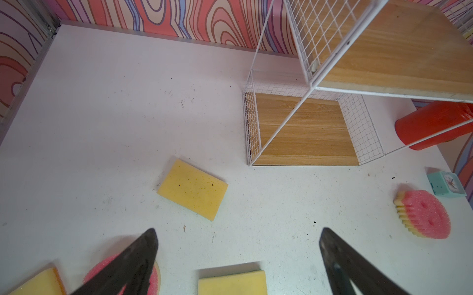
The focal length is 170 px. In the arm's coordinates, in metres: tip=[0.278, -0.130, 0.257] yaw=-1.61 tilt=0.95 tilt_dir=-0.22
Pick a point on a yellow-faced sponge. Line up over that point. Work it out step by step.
Yellow-faced sponge: at (193, 188)
Where the gripper would land: (206, 234)
Gap right in the picture ≈ -0.032 m
Gap up in the picture ≈ 0.073 m
Picture right, in the arm's axes = (cos(yaw), sin(yaw)) = (cos(-1.61), sin(-1.61)) = (-0.039, -0.999)
Picture up, in the arm's axes = (-sin(yaw), cos(yaw)) = (0.999, -0.039)
Move = gap right × picture right + gap up × picture up = -0.032 × (-0.039, -0.999) + 0.073 × (0.999, -0.039) = (0.074, 0.029) m
Goal = tip + move = (0.278, -0.130) + (0.074, 0.029) = (0.352, -0.101) m
Distance to move = √(0.074² + 0.029²) = 0.079 m
Already lined up (within 0.02 m)? 0.079 ≥ 0.02, so no
